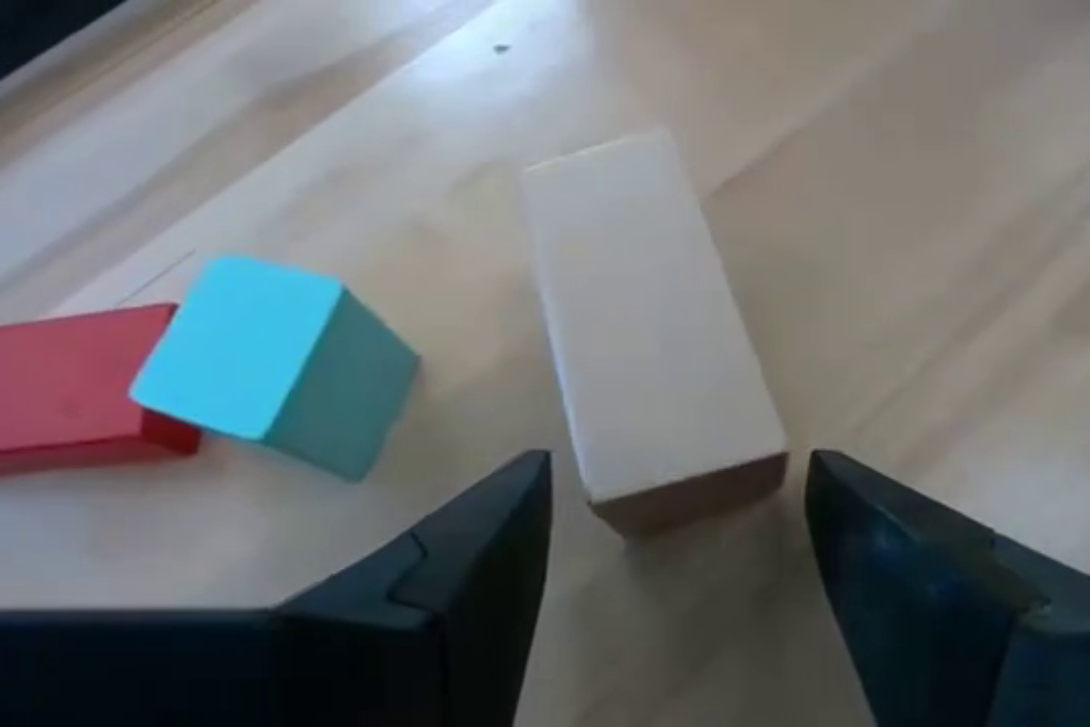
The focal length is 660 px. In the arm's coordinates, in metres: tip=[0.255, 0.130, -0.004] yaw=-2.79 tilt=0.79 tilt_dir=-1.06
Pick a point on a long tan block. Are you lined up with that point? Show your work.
Long tan block: pixel (648, 326)
Where the gripper would land, going straight down: (688, 483)
Error right in the picture ≈ -0.004 m
Error up in the picture ≈ 0.019 m
Picture right, in the arm's axes = (cos(yaw), sin(yaw)) = (cos(-2.79), sin(-2.79)) = (-0.939, -0.344)
Picture up, in the arm's axes = (-sin(yaw), cos(yaw)) = (0.344, -0.939)
Move = error right × picture right + error up × picture up = -0.004 × (-0.939, -0.344) + 0.019 × (0.344, -0.939) = (0.010, -0.016) m
New position = tip + move = (0.255, 0.130) + (0.010, -0.016) = (0.265, 0.114) m
Length of the move = √(0.010² + (-0.016)²) = 0.019 m
Lined up (within 0.02 m)? 0.019 < 0.02, so yes
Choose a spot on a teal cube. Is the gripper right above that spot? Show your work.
Teal cube: pixel (277, 364)
Where the gripper would land, going straight down: (688, 483)
Error right in the picture ≈ -0.066 m
Error up in the picture ≈ 0.017 m
Picture right, in the arm's axes = (cos(yaw), sin(yaw)) = (cos(-2.79), sin(-2.79)) = (-0.939, -0.344)
Picture up, in the arm's axes = (-sin(yaw), cos(yaw)) = (0.344, -0.939)
Move = error right × picture right + error up × picture up = -0.066 × (-0.939, -0.344) + 0.017 × (0.344, -0.939) = (0.068, 0.007) m
New position = tip + move = (0.255, 0.130) + (0.068, 0.007) = (0.323, 0.137) m
Length of the move = √(0.068² + 0.007²) = 0.068 m
Lined up (within 0.02 m)? 0.068 ≥ 0.02, so no
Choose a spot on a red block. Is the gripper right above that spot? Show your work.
Red block: pixel (59, 380)
Where the gripper would land, going straight down: (688, 483)
Error right in the picture ≈ -0.128 m
Error up in the picture ≈ 0.025 m
Picture right, in the arm's axes = (cos(yaw), sin(yaw)) = (cos(-2.79), sin(-2.79)) = (-0.939, -0.344)
Picture up, in the arm's axes = (-sin(yaw), cos(yaw)) = (0.344, -0.939)
Move = error right × picture right + error up × picture up = -0.128 × (-0.939, -0.344) + 0.025 × (0.344, -0.939) = (0.129, 0.021) m
New position = tip + move = (0.255, 0.130) + (0.129, 0.021) = (0.384, 0.151) m
Length of the move = √(0.129² + 0.021²) = 0.131 m
Lined up (within 0.02 m)? 0.131 ≥ 0.02, so no
